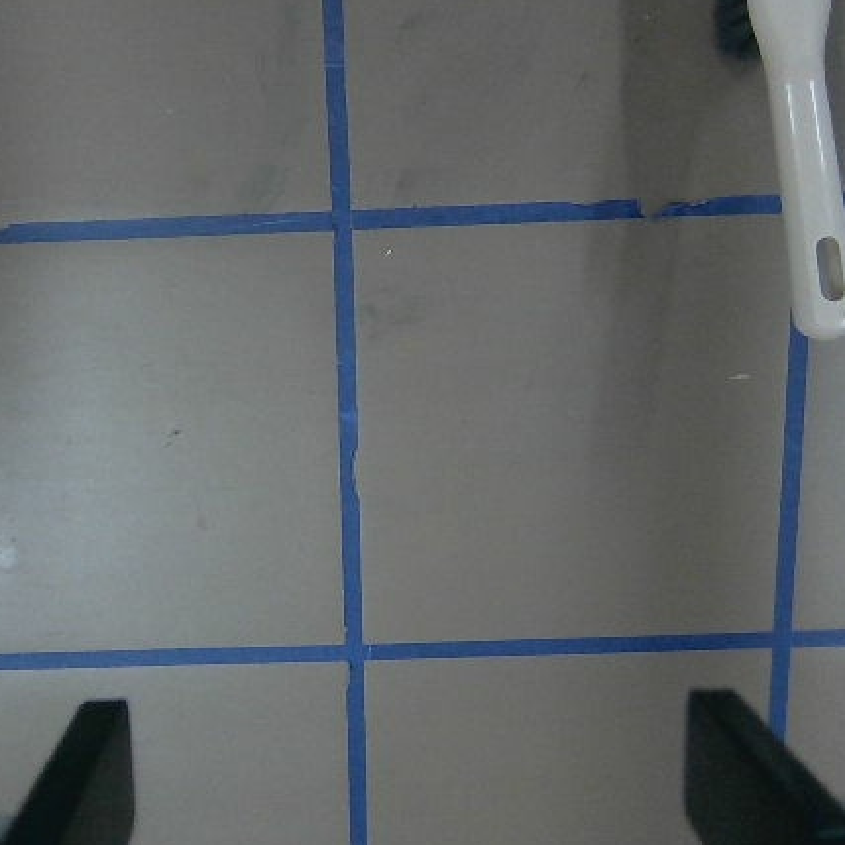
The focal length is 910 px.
- What's the distance between the gripper's fingertips and the handle seen at (824, 281)? Answer in centimeters. Leave out the unit.
= 32.2
